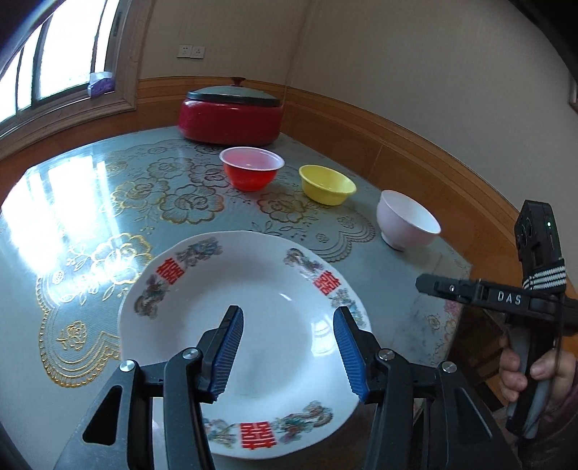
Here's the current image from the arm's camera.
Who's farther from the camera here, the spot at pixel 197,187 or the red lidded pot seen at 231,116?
red lidded pot seen at 231,116
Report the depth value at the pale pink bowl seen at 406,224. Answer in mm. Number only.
308
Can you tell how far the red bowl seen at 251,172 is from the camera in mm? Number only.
345
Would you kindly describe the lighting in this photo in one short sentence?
Bright daylight from a window on the left leaves a strong glare on the tabletop.
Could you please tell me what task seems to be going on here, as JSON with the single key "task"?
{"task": "handling or arranging dishes on a table"}
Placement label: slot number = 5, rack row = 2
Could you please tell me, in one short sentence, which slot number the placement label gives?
The label gives slot number 5.
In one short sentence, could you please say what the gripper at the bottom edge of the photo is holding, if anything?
Its fingers are open and it does not appear to be holding anything.
